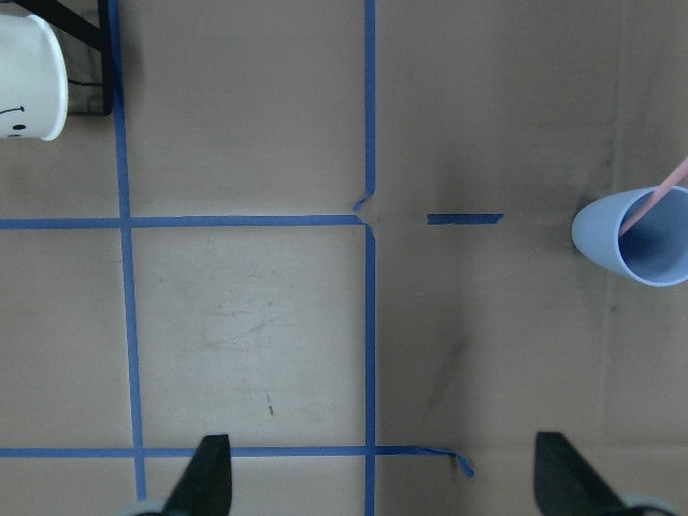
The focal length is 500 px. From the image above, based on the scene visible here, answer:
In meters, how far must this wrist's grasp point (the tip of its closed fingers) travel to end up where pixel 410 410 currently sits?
0.368

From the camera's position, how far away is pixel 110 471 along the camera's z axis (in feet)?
1.700

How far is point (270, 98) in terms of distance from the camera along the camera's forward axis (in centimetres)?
47.3

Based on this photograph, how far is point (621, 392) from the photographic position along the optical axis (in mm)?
509

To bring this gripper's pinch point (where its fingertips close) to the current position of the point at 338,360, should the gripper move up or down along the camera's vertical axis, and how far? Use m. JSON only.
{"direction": "down", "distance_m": 0.046}

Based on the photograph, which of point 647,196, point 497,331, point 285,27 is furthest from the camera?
point 497,331

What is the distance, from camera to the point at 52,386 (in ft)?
1.663

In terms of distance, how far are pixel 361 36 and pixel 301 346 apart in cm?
30.6

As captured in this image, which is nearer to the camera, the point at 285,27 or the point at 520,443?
the point at 285,27

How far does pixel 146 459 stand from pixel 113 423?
0.169 feet

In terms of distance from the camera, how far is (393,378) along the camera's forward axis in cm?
50.7

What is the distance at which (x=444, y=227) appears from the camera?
19.24 inches

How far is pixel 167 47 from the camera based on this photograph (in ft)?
1.530

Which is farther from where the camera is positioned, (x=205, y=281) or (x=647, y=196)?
(x=205, y=281)

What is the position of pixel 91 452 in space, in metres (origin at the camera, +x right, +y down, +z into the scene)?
(-0.267, 0.203, 0.516)

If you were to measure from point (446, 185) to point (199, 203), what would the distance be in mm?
241

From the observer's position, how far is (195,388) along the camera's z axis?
0.508 meters

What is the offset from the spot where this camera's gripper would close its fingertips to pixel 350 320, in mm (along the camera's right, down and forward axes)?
(-10, 5, 339)

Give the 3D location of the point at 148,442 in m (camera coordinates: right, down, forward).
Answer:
(-0.207, 0.192, 0.515)

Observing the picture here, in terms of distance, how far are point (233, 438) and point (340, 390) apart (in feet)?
0.398

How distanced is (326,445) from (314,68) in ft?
1.236

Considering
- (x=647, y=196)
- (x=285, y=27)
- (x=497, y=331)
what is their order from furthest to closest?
1. (x=497, y=331)
2. (x=285, y=27)
3. (x=647, y=196)

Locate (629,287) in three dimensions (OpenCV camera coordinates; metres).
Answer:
(0.281, 0.030, 0.496)

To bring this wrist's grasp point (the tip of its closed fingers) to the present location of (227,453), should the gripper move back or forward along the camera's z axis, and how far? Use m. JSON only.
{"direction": "back", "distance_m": 0.020}

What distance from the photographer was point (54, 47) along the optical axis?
36.4 centimetres

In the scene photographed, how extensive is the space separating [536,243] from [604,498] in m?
0.407
